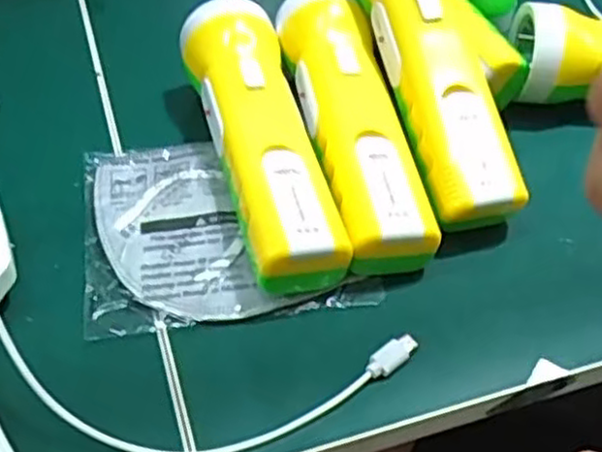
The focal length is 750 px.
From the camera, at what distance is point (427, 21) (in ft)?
1.218

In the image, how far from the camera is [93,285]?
13.20 inches

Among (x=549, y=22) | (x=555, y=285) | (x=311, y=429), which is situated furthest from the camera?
(x=549, y=22)

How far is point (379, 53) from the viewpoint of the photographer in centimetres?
39.1

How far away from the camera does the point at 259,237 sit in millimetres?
317

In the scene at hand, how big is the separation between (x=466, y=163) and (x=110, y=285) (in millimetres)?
171

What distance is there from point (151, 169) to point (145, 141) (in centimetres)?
2.9

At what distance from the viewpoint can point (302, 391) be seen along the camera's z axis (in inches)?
12.31

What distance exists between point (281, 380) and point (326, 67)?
16.4 cm

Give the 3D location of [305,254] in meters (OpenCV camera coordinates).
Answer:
(0.002, 0.012, 0.309)

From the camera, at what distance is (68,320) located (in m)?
0.323

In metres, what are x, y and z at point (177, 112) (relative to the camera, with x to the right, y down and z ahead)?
(-0.069, -0.064, 0.421)

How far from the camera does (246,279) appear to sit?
13.22 inches

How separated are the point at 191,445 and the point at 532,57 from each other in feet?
0.909

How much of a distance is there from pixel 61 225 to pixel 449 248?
7.39 inches

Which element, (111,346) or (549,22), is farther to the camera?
(549,22)

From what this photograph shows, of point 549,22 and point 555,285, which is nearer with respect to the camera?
point 555,285

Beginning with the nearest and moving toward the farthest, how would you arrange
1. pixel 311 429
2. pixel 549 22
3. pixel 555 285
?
pixel 311 429 → pixel 555 285 → pixel 549 22

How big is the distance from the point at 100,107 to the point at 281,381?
0.201m

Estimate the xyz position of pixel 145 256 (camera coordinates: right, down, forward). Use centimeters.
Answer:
(-7.1, 1.4, 34.2)

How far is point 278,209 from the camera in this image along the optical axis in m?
0.320

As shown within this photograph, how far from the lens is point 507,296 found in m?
0.344
